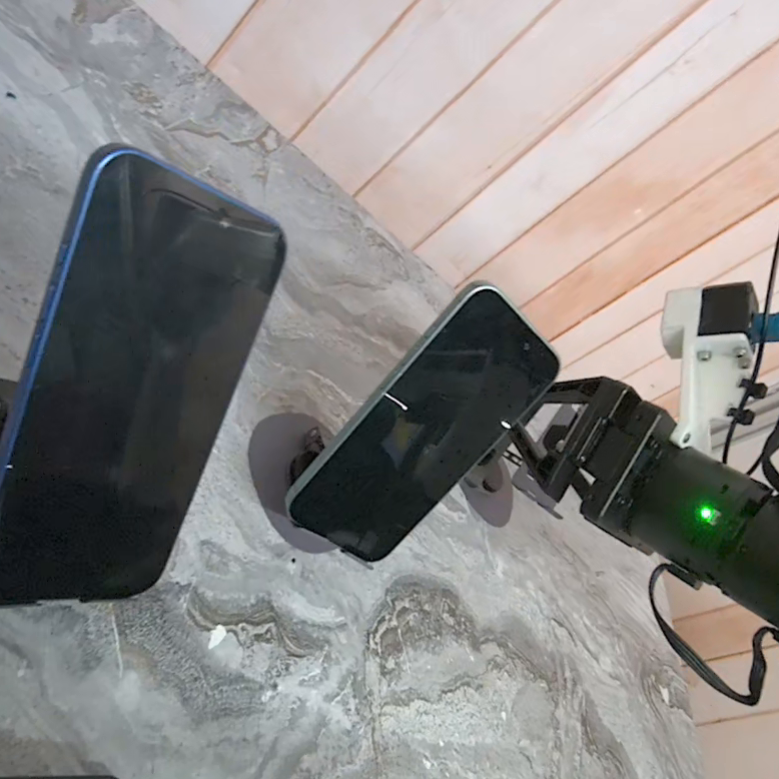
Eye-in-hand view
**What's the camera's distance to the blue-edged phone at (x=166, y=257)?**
~8 inches.

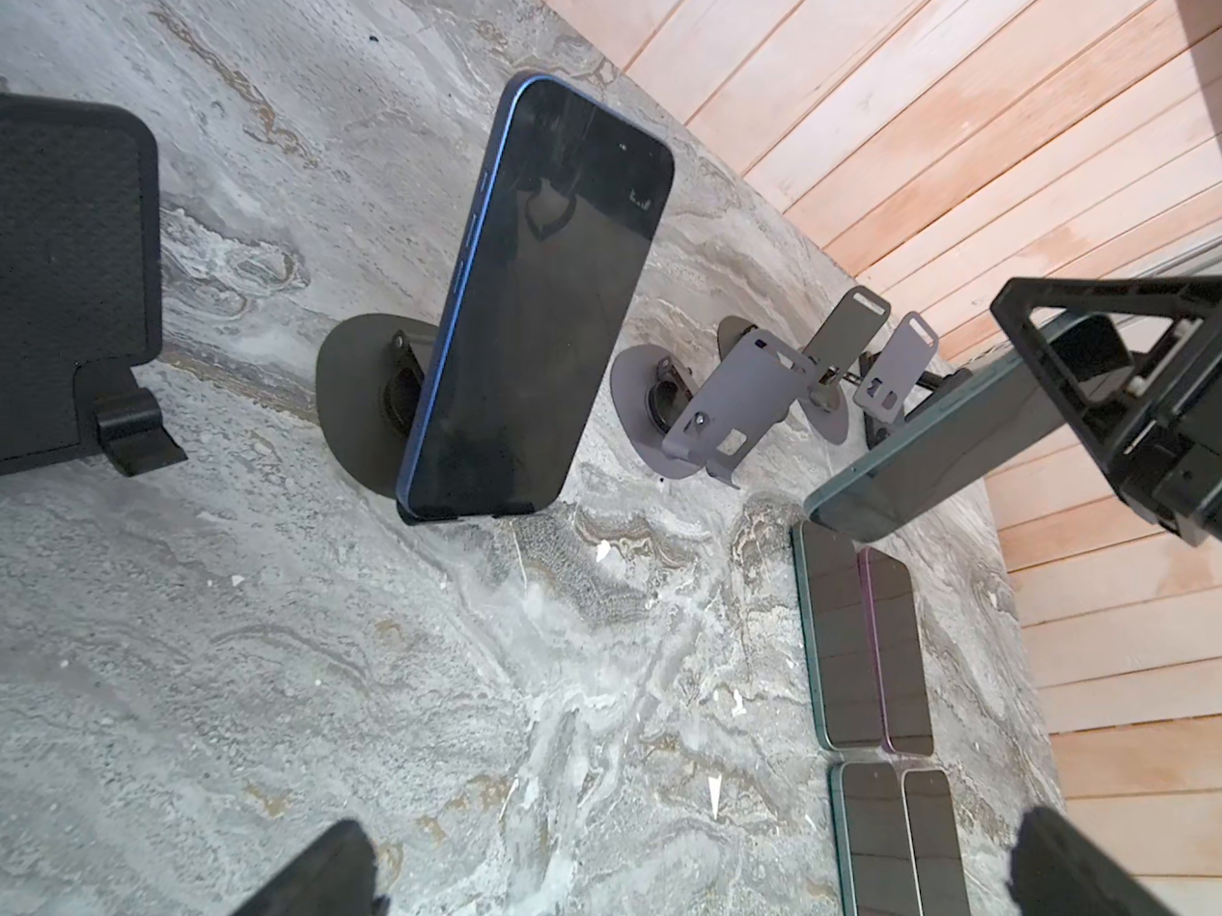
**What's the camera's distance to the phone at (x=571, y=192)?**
~8 inches.

